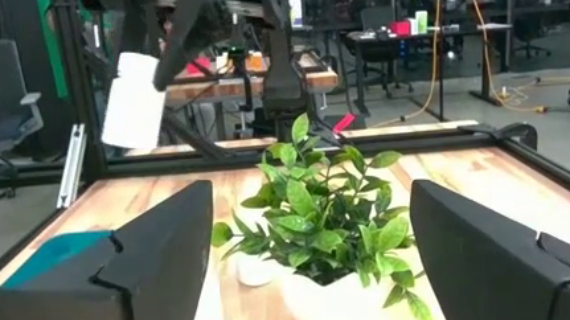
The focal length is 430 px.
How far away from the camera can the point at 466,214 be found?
86 millimetres

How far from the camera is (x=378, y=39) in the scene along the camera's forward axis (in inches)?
157.52

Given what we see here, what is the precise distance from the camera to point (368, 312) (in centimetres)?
33.2

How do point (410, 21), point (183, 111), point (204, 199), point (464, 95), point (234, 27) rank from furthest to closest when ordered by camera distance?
point (464, 95) → point (410, 21) → point (183, 111) → point (234, 27) → point (204, 199)

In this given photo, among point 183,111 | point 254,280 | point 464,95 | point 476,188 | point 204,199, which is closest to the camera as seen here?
point 204,199

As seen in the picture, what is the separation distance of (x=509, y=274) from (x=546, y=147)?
3.608 metres

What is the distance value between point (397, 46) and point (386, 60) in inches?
6.50

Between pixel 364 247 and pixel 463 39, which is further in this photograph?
pixel 463 39

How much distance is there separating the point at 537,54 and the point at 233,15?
15.554 ft

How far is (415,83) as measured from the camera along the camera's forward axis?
449.9 centimetres

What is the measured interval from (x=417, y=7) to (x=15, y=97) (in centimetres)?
350.5

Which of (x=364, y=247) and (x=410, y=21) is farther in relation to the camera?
(x=410, y=21)

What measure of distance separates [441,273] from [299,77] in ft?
2.117

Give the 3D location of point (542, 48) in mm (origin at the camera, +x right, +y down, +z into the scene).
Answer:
(2549, -1104, 4201)

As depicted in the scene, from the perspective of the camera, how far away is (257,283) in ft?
1.465

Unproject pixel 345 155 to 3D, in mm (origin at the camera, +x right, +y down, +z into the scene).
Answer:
(51, -4, 362)

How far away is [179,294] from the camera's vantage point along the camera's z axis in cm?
8.0

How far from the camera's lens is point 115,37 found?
336 mm

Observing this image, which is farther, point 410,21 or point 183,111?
point 410,21

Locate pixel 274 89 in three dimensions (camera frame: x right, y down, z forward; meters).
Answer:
(-0.018, -0.120, 0.726)

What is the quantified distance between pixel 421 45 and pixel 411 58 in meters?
0.155

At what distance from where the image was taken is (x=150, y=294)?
0.216ft

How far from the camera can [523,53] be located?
13.887ft
